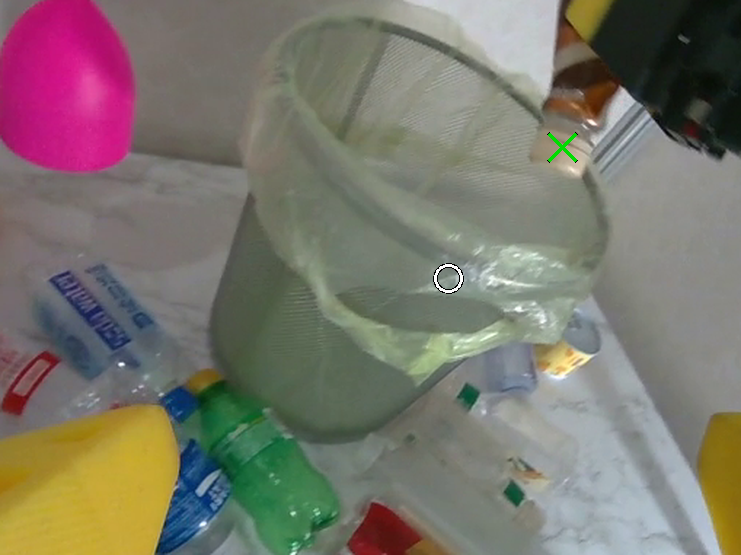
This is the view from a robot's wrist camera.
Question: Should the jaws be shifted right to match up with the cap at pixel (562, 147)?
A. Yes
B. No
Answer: A

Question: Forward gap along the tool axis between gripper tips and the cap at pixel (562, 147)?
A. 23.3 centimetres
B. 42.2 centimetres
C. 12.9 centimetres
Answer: A

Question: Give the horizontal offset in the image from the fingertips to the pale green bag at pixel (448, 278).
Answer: Right 0.5 centimetres.

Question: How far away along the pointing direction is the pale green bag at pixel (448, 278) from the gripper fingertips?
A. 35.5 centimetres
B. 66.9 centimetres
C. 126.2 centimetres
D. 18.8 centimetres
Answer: D

